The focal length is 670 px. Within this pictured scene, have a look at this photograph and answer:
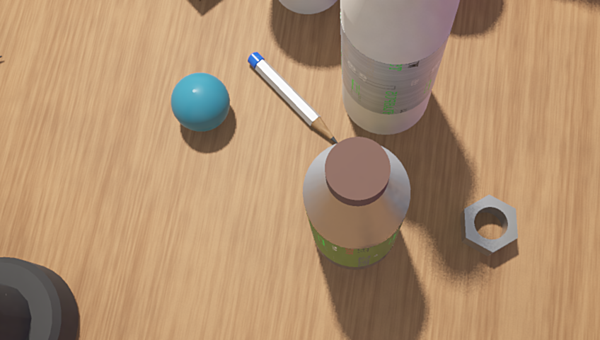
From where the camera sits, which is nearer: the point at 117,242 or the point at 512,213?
the point at 512,213

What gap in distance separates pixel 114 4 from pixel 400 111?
23.5 cm

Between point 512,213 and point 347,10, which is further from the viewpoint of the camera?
point 512,213

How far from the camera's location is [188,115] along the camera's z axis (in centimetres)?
44.1

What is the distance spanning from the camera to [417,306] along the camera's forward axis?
43.0 centimetres

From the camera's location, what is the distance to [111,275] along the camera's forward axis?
44.9 centimetres

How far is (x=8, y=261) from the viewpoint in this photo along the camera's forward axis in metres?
0.421

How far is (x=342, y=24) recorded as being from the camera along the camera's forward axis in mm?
357

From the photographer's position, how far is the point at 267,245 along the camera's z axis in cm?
44.7

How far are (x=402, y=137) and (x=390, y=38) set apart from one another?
14.2 centimetres

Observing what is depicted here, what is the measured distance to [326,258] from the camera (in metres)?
0.438

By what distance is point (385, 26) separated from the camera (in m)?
0.322

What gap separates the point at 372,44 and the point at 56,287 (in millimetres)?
247

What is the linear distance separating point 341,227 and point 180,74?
20.9cm

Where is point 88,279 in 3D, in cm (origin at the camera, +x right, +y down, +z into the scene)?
(-14.1, 7.3, 44.9)

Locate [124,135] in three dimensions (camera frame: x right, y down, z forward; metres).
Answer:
(-0.124, -0.024, 0.475)

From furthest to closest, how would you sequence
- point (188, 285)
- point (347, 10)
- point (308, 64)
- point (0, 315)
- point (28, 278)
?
point (308, 64), point (188, 285), point (28, 278), point (0, 315), point (347, 10)

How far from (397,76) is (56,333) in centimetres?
25.5

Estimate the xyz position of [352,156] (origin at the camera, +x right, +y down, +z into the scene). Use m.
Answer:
(0.024, -0.006, 0.308)

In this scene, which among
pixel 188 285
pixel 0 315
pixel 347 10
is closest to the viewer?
pixel 347 10

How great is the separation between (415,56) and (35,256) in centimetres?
28.8

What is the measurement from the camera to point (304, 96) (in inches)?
18.66
